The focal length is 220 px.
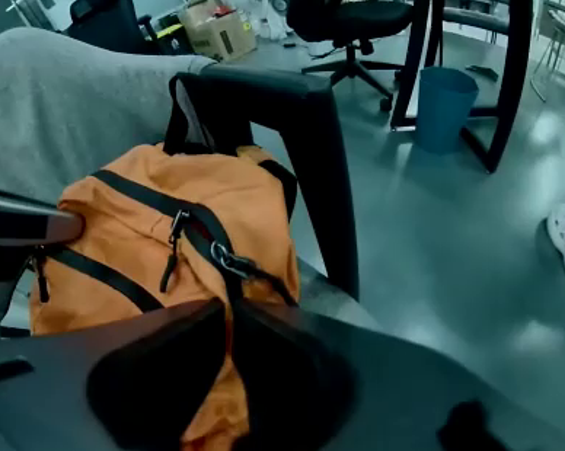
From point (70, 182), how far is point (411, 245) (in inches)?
33.63

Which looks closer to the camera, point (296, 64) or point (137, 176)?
point (137, 176)

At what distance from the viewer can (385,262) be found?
675mm

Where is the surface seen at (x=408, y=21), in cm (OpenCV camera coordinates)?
(64.6, -89.1, 73.2)

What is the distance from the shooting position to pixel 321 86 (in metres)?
0.089

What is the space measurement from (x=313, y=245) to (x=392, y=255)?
24.7 cm

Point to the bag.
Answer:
(166, 221)

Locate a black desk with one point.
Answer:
[519, 38]

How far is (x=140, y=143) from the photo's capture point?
22.6cm

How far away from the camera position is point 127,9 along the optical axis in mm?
795

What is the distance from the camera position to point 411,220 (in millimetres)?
721

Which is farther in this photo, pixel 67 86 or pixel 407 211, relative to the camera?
pixel 407 211

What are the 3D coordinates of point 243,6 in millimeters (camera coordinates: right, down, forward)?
(-317, -2607, 1859)

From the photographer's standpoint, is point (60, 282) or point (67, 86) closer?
point (60, 282)

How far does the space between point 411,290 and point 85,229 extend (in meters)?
0.740

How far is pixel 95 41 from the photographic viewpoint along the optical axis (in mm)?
813

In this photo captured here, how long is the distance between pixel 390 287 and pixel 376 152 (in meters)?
0.552

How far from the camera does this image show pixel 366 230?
0.739 metres

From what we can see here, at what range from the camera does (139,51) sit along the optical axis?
99.6 cm
